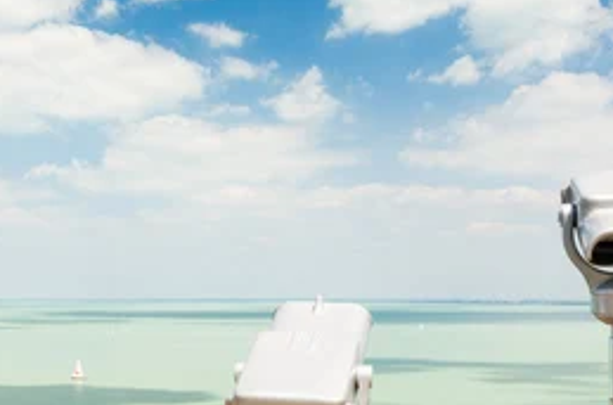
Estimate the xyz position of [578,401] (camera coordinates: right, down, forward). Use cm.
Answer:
(664, 497, 2459)

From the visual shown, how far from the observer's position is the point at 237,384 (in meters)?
1.93

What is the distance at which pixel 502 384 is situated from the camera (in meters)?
29.7

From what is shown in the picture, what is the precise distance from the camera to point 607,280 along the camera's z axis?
7.15ft

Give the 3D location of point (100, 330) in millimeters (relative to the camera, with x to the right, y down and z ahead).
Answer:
(-15565, 9720, 69929)

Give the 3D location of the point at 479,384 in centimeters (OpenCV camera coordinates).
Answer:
(515, 558, 2965)

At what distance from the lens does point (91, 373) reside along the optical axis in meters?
30.7

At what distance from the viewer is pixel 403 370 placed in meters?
35.4

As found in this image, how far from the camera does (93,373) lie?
101 feet

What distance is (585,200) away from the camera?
6.97ft

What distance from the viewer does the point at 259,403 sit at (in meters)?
1.89

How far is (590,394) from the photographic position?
2648 centimetres
